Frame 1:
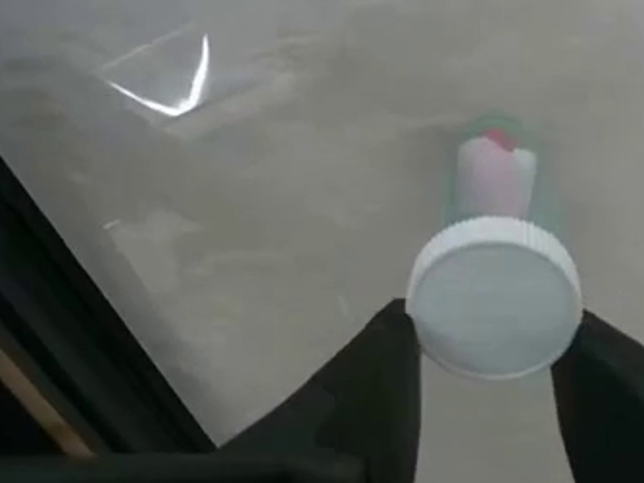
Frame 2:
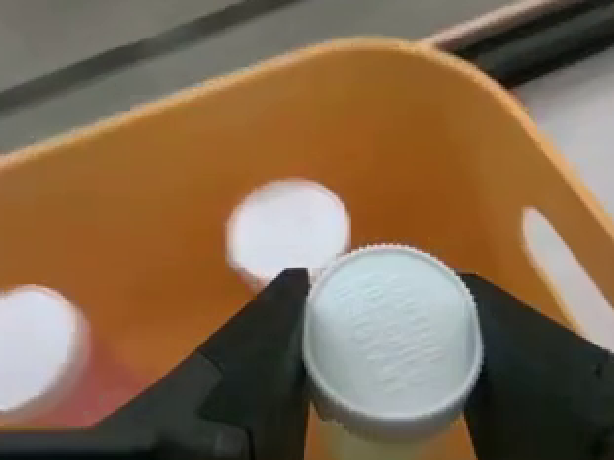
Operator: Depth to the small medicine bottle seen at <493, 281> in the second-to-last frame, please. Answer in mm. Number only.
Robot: 86
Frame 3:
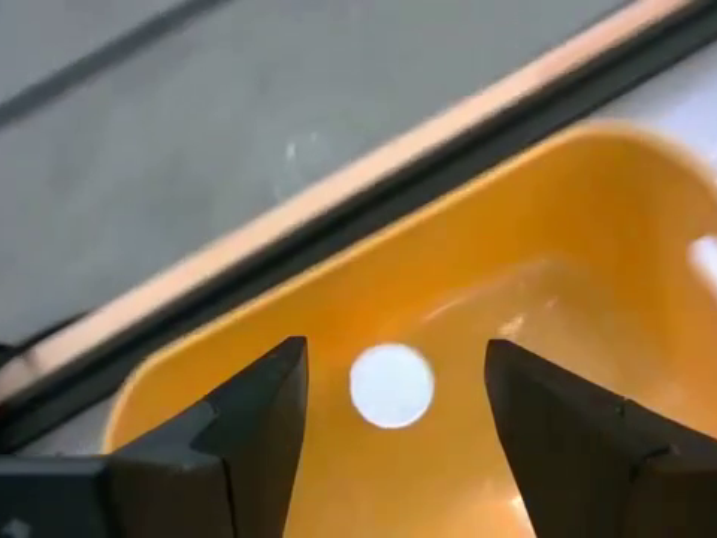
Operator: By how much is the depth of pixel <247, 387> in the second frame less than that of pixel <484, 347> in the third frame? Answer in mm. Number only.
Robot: 146
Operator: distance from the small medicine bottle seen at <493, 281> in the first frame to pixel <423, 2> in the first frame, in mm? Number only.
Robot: 71
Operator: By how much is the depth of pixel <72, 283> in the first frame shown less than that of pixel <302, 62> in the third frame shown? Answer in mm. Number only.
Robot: 1033
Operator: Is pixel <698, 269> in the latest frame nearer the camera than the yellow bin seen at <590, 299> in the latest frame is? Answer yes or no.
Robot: Yes.
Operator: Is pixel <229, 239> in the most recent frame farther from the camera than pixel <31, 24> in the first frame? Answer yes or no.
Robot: Yes.
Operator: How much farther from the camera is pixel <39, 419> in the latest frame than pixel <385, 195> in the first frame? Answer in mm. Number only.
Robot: 61
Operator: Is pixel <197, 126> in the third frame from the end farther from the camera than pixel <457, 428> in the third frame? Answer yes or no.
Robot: No.
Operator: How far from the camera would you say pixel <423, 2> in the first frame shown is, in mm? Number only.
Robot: 129
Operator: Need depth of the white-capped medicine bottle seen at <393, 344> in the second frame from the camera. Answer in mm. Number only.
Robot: 87
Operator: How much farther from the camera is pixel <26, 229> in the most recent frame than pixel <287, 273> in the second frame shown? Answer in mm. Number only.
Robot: 1070
